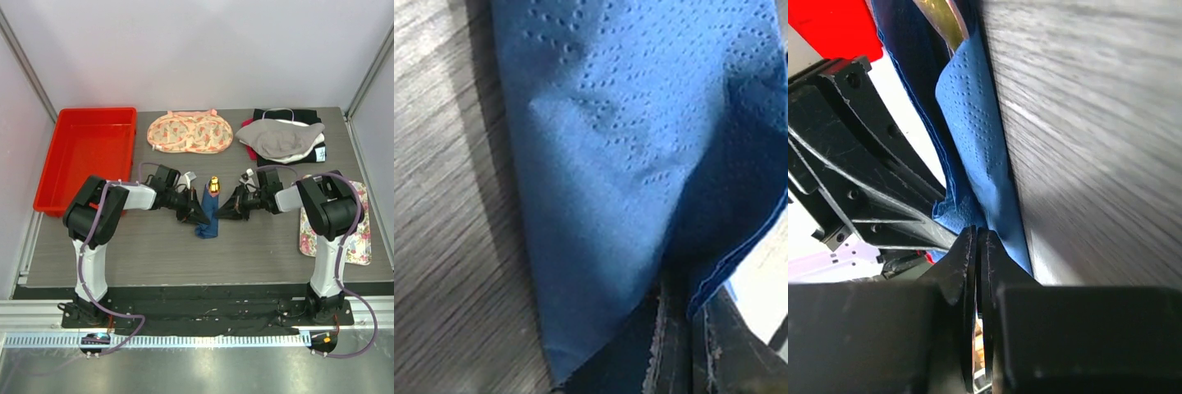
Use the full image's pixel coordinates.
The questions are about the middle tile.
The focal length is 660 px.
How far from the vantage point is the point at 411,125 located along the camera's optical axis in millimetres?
85

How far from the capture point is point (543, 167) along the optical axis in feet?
0.319

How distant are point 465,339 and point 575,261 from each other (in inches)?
0.90

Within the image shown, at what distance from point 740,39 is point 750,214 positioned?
0.032 meters

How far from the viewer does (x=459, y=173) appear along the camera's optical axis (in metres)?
0.095

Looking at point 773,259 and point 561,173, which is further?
point 773,259

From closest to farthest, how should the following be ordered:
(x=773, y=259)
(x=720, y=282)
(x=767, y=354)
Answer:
(x=767, y=354) → (x=720, y=282) → (x=773, y=259)

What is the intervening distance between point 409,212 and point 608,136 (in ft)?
0.096

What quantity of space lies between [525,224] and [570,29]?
0.038 meters

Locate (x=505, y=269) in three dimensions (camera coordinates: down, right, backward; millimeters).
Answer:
(12, -14, -115)

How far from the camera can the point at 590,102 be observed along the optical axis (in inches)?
3.65

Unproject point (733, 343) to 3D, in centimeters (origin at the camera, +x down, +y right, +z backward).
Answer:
(2.2, 2.1, -9.5)

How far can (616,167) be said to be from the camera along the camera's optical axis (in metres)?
0.102

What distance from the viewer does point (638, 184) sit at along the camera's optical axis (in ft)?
0.351

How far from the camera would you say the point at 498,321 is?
12.0 cm

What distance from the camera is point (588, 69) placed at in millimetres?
88

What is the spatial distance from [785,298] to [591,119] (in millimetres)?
256

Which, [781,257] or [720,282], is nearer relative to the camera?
[720,282]

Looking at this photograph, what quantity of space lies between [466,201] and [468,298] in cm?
1.9

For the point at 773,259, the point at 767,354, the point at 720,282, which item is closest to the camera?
the point at 767,354

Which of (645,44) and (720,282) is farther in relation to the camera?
(720,282)

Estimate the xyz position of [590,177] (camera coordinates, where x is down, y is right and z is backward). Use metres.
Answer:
(-0.003, 0.000, -0.100)

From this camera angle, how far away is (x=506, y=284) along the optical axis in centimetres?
11.7
